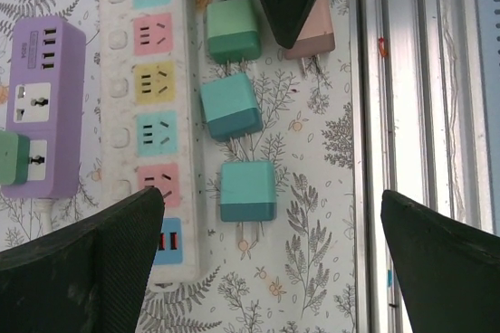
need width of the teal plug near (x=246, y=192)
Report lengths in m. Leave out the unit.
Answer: 0.042
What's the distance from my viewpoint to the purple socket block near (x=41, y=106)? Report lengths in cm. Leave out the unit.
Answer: 30.0
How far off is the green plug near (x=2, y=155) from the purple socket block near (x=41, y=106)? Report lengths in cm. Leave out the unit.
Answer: 5.5
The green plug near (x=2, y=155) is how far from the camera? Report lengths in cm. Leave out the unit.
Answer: 26.6
